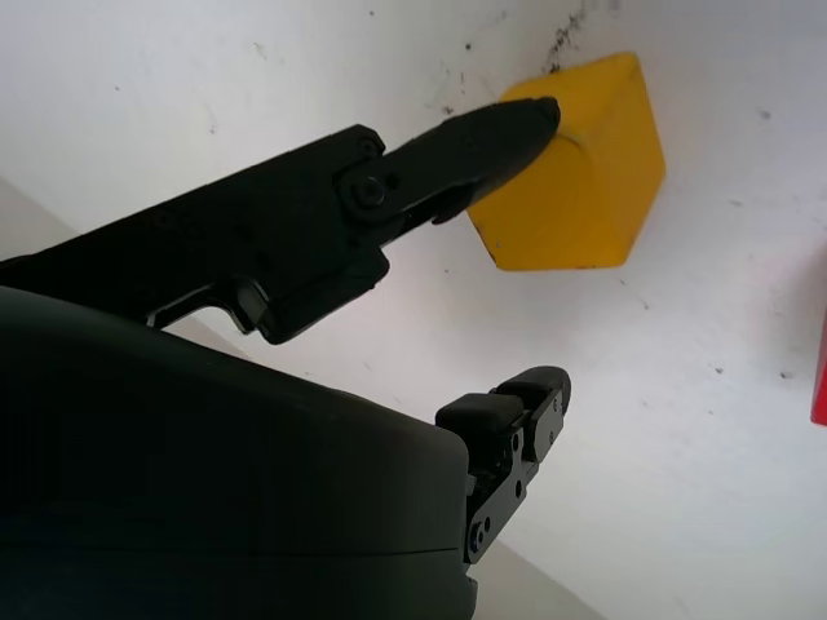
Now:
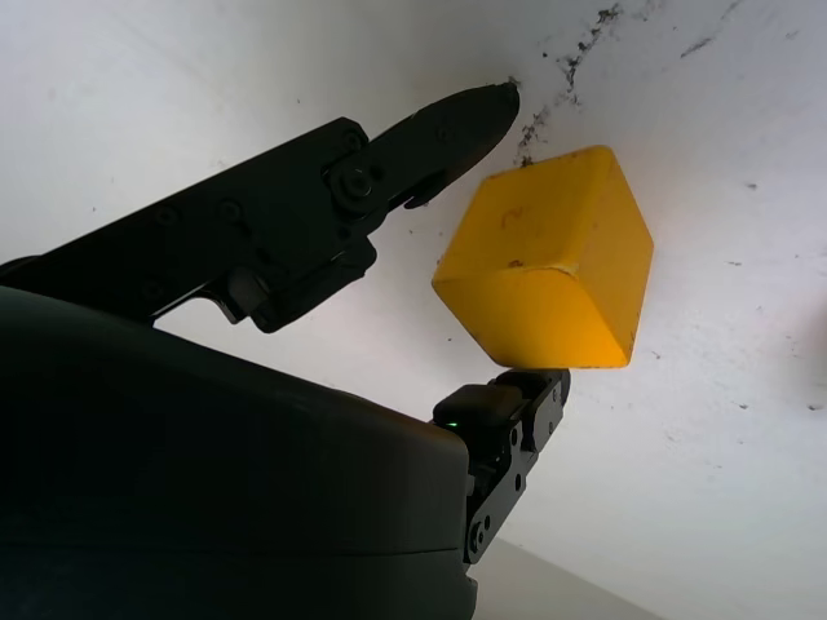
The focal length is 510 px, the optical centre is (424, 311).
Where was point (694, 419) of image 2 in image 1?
[670, 382]
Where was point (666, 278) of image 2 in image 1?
[667, 215]
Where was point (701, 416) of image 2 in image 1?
[677, 379]
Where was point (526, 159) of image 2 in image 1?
[555, 66]
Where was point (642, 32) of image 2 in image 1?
out of view
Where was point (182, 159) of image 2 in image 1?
[222, 40]
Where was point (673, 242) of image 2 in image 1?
[681, 173]
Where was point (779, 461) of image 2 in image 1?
[744, 437]
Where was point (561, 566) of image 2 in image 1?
[514, 549]
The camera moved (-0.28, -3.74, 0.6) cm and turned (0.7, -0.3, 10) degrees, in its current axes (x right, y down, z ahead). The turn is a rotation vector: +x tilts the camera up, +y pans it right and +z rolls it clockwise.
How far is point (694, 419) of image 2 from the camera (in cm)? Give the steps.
Same point in image 1: (670, 382)
Lens distortion: small
With the camera's turn undone = (670, 382) rotated by (-0.7, 0.3, -10) degrees = (683, 344)
Shift in y = 344 - 419 = -75 px
Pixels from centre = 344 - 311 = 33 px
Depth = (focal length · move down - pixels from centre · move ahead) / shift = (510 · (-3.74) - 33 · 0.6) / (-75) = (-1907.4 - 19.8) / (-75) = -1927.2 / (-75) = 25.7 cm
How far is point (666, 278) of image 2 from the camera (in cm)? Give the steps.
Same point in image 1: (667, 215)
Lens distortion: small
With the camera's turn undone = (667, 215) rotated by (-0.7, 0.3, -10) degrees = (650, 180)
Shift in y = 180 - 278 = -98 px
Pixels from centre = 180 - 311 = -131 px
Depth = (focal length · move down - pixels from centre · move ahead) / shift = (510 · (-3.74) - (-131) · 0.6) / (-98) = (-1907.4 - (-78.6)) / (-98) = -1828.8 / (-98) = 18.7 cm
